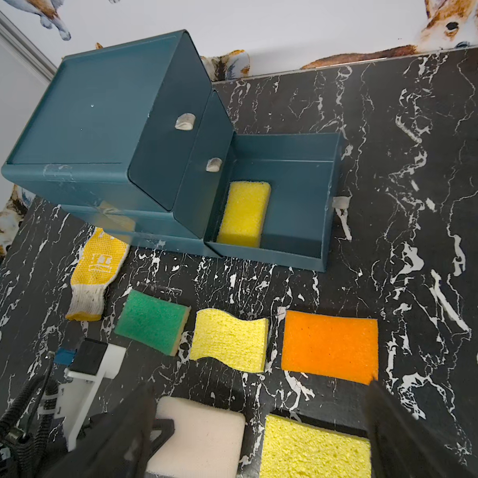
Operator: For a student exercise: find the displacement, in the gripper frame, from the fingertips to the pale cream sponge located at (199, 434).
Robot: I'd say 3.0 in to the left, 9.9 in down and 5.1 in forward.
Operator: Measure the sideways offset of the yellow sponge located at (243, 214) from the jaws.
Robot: Around 1.2 in to the left.
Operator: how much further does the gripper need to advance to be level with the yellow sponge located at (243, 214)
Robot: 13.7 in ahead.
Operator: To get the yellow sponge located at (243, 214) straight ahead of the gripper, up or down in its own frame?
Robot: For pointing at the yellow sponge located at (243, 214), the required vertical shift in the tool frame is down.
